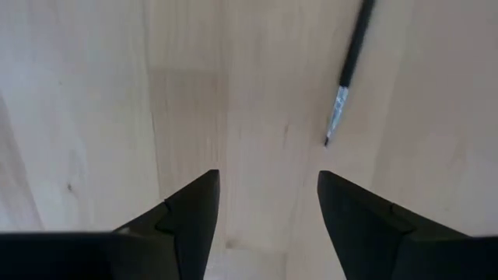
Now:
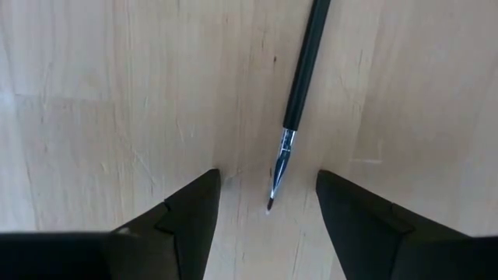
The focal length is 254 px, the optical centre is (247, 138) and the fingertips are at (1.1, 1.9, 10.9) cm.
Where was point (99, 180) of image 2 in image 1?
[202, 127]
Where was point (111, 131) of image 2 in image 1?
[213, 92]
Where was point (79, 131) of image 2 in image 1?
[191, 91]
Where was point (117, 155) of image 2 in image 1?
[216, 110]
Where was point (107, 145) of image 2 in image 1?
[210, 102]
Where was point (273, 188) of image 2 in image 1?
[329, 131]
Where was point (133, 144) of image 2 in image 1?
[228, 101]
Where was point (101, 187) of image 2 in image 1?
[204, 132]
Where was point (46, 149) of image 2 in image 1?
[166, 104]
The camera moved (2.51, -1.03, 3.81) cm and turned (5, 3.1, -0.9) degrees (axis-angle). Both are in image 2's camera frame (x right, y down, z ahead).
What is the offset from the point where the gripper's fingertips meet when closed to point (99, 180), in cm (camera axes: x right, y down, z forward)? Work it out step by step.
Same point in image 1: (202, 127)
Lens distortion: small
With the camera's turn undone = (202, 127) rotated by (-5, -3.1, 0.9) degrees = (188, 148)
Disparity in x = 188 - 99 = 89 px
Pixels from centre = 188 - 247 = -59 px
Depth = (focal length · move right - pixels from centre · move ahead) / disparity = (254 · 2.51 - (-59) · 3.81) / 89 = (637.54 - (-224.79)) / 89 = 862.33 / 89 = 9.7 cm
Right of the camera = (x - centre x) · depth / focal length = (99 - 247) · 9.7 / 254 = -5.7 cm
Down from the camera = (y - centre y) · depth / focal length = (180 - 138) · 9.7 / 254 = 1.6 cm
From the fingertips = (right, down, depth) - fingertips = (-5.7, 1.6, 9.7) - (1.1, 1.9, 10.9) = (-6.8, -0.3, -1.2) cm
Between the fingers? no
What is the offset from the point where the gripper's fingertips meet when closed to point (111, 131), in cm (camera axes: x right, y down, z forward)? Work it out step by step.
Same point in image 1: (213, 92)
Lens distortion: small
With the camera's turn undone = (213, 92) rotated by (-5, -3.1, 0.9) degrees = (200, 114)
Disparity in x = 200 - 111 = 89 px
Pixels from centre = 200 - 247 = -47 px
Depth = (focal length · move right - pixels from centre · move ahead) / disparity = (254 · 2.51 - (-47) · 3.81) / 89 = (637.54 - (-179.07)) / 89 = 816.61 / 89 = 9.2 cm
Right of the camera = (x - centre x) · depth / focal length = (111 - 247) · 9.2 / 254 = -4.9 cm
Down from the camera = (y - centre y) · depth / focal length = (131 - 138) · 9.2 / 254 = -0.3 cm
From the fingertips = (right, down, depth) - fingertips = (-4.9, -0.3, 9.2) - (1.1, 1.9, 10.9) = (-6.0, -2.2, -1.7) cm
Between the fingers? no
